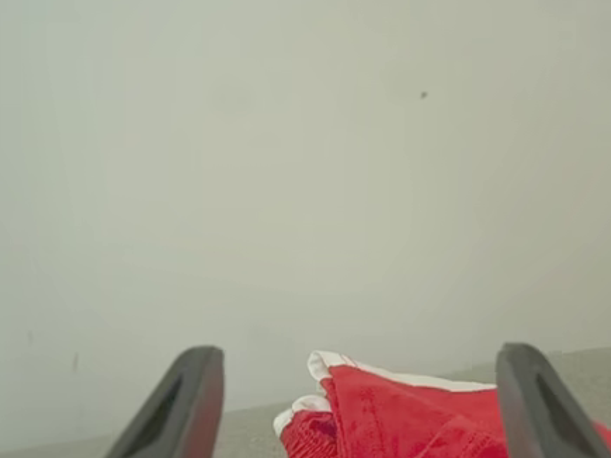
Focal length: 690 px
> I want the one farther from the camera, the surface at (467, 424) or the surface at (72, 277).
The surface at (72, 277) is the more distant one.
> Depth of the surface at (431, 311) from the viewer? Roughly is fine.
Roughly 663mm from the viewpoint.
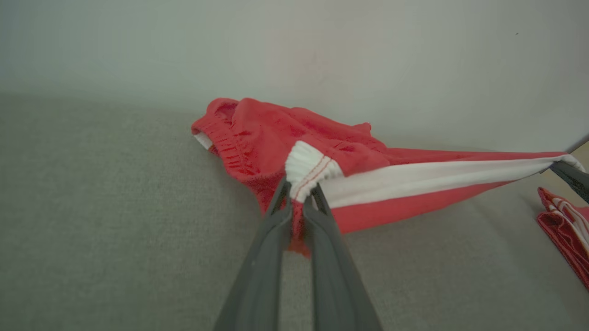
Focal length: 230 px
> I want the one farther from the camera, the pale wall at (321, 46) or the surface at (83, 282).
The pale wall at (321, 46) is the more distant one.
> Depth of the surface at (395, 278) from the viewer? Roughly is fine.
Roughly 169mm from the viewpoint.
